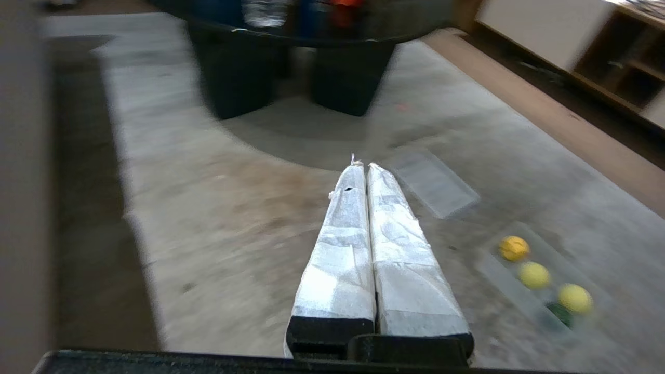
The actual distance between the box at x=498, y=272 and the surface at x=482, y=107 is close to 870 mm.
The range offset of the surface at x=482, y=107 beyond the surface at x=154, y=135 is 428 mm.
Of the surface at x=356, y=139 and the box at x=498, y=272, the one farther from the camera is the surface at x=356, y=139.
The distance from the surface at x=154, y=135 to the surface at x=198, y=52 is 309 mm.
Relative to the camera, the surface at x=198, y=52 sits at a depth of 950 mm.
Along the camera's viewing axis, the surface at x=563, y=108 is 1609 mm out.
